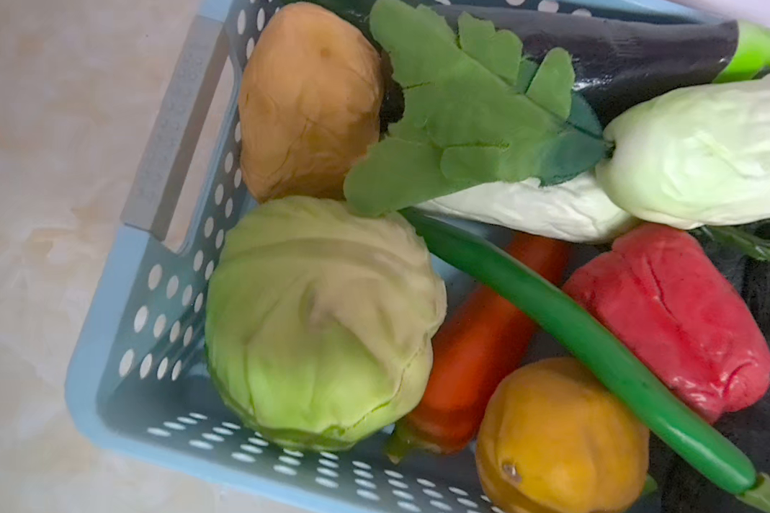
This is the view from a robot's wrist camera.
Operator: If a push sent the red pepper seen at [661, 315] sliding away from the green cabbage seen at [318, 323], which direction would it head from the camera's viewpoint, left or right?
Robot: right
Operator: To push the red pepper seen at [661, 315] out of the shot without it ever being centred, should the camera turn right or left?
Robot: left
